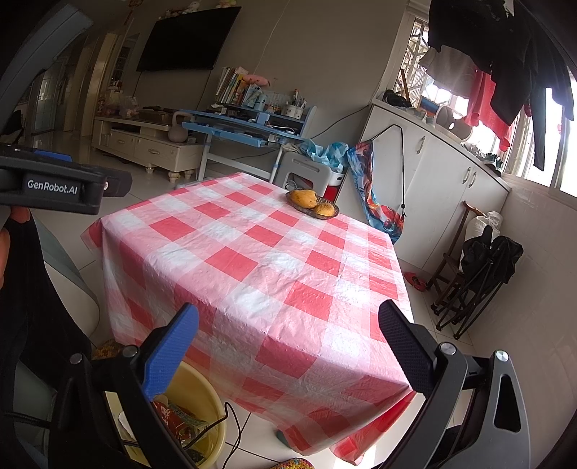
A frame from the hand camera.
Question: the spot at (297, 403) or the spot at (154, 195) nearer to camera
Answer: The spot at (297, 403).

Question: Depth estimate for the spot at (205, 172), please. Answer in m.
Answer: 1.77 m.

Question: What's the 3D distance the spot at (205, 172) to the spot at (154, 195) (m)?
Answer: 0.61 m.

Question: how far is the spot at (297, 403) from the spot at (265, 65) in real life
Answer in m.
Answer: 1.94 m.

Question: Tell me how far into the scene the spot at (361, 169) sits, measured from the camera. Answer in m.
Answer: 1.23 m.

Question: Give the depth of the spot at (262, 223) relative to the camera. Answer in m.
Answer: 0.42 m.

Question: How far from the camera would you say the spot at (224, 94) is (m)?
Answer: 1.32 m.

